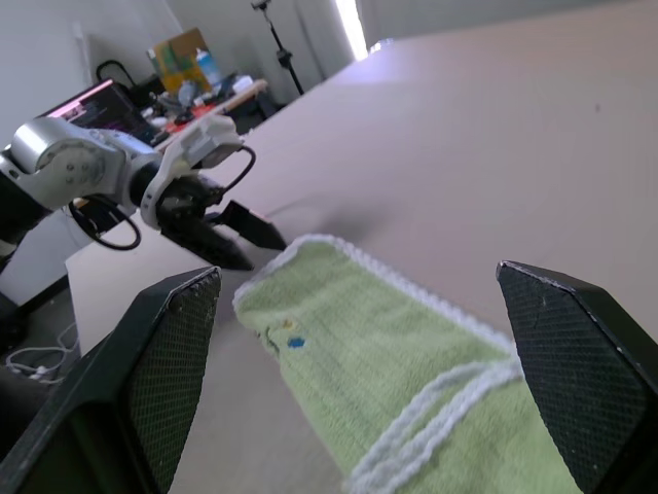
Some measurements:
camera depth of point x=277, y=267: 354 mm
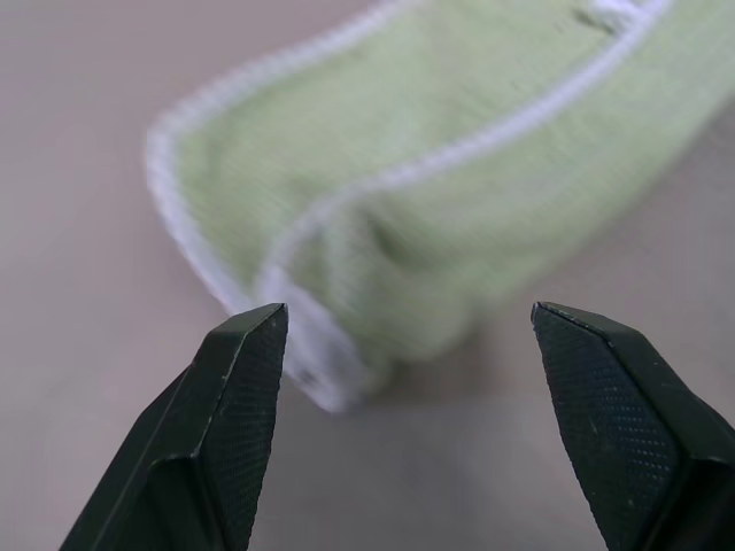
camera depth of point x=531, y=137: 191 mm
